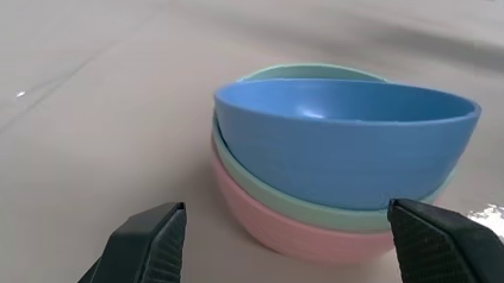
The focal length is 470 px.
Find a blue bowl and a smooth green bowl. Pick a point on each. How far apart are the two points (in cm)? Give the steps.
Blue bowl: pixel (275, 125), depth ≈ 19.6 cm
Smooth green bowl: pixel (344, 220), depth ≈ 21.2 cm
Gap across the image ≈ 5.2 cm
Depth gap = 21.2 − 19.6 = 1.6 cm
Total distance = √(gap across the image² + depth gap²) = √(5.2² + 1.6²) = 5.4 cm
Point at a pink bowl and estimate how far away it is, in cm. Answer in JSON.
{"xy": [297, 239], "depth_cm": 22.8}
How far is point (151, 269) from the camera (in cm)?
7.3
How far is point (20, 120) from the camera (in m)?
0.34
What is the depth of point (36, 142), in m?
0.32
